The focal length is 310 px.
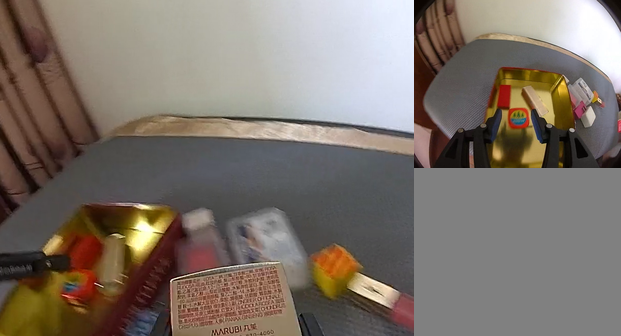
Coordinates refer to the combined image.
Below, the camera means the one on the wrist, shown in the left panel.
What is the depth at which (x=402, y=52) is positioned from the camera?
0.392 metres

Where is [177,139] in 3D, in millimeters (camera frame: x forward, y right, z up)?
(651, -61, 59)

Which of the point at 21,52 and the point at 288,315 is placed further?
the point at 21,52

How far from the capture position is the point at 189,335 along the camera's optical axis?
9.1 centimetres

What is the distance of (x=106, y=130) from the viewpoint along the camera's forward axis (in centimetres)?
98.4

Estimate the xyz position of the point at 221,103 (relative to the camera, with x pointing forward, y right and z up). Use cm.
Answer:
(66.4, 3.0, 14.0)

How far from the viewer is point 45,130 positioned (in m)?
0.911

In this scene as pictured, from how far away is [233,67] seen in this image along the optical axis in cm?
59.2

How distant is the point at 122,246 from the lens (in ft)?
1.248

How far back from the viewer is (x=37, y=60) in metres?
0.839

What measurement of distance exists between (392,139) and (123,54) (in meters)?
0.629

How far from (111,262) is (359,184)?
1.076 ft

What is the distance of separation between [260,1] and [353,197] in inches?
14.14

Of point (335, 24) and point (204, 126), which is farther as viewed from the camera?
point (204, 126)

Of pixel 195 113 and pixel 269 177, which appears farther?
pixel 195 113

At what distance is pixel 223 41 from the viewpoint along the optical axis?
22.35 inches

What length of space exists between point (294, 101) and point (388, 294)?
0.418 m
